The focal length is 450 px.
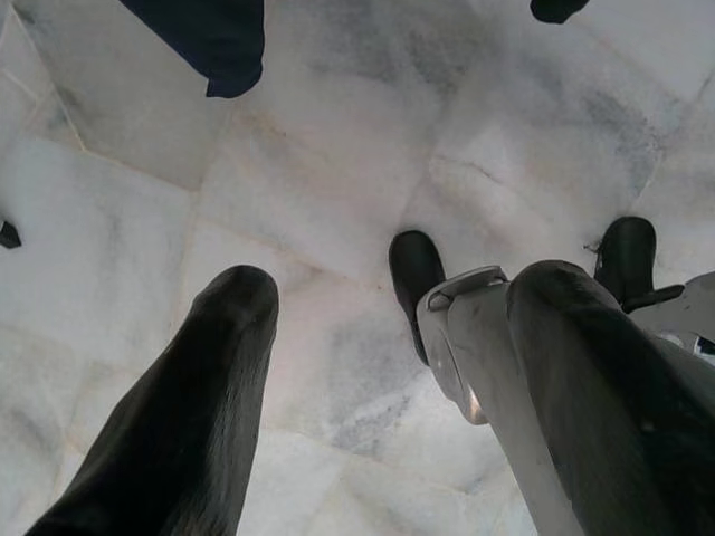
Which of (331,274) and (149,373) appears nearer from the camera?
(149,373)

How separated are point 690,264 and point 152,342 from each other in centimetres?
78.1

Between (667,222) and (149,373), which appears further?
(667,222)

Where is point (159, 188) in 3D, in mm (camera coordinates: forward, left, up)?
(618, 282, 116)

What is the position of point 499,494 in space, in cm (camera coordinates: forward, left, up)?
(68.5, -21.2, -34.3)

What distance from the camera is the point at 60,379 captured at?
26.45 inches

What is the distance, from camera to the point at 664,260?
62.3 cm

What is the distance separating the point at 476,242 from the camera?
24.48 inches

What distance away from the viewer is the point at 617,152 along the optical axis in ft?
1.960

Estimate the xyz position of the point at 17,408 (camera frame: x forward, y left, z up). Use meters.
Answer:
(0.682, 0.532, -0.211)

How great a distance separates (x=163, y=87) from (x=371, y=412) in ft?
1.775

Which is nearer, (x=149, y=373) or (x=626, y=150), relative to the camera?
(x=149, y=373)

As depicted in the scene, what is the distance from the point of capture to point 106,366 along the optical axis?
0.667 meters

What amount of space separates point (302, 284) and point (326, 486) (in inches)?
12.62

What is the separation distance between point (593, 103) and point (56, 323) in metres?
0.819

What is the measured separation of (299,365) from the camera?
0.658 m

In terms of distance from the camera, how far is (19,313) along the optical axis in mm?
654

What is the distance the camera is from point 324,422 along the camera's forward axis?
2.204ft

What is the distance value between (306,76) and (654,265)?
0.544m

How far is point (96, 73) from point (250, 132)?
0.724 feet

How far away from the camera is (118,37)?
582 millimetres
